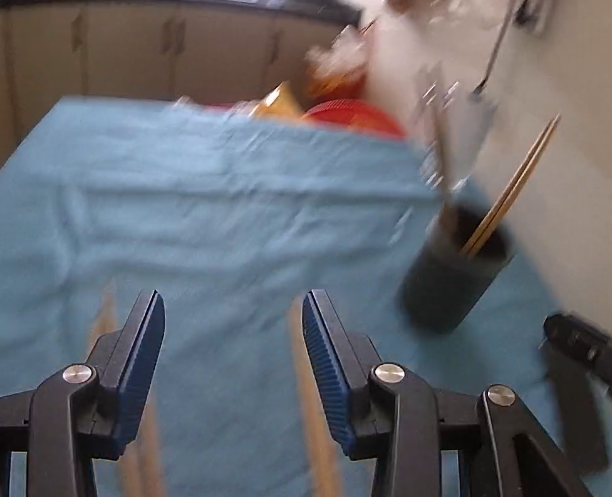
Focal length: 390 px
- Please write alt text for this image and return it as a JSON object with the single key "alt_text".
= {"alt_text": "Gripper fingers above a blue cloth-covered table with wooden sticks and a dark cylindrical holder."}
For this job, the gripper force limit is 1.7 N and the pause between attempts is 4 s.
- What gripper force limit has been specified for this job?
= The specified gripper force limit is 1.7 N.
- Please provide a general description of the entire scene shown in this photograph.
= The photograph shows a table covered with a wrinkled blue cloth, viewed from behind two dark gripper fingers. Slender wooden sticks lie on the cloth near the fingers, and a dark cylindrical holder containing similar sticks stands on the right. Light-coloured cabinets, a pale wall and some blurred red and yellow items are visible in the background.
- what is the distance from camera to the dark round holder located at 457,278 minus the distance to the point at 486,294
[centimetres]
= -11.9
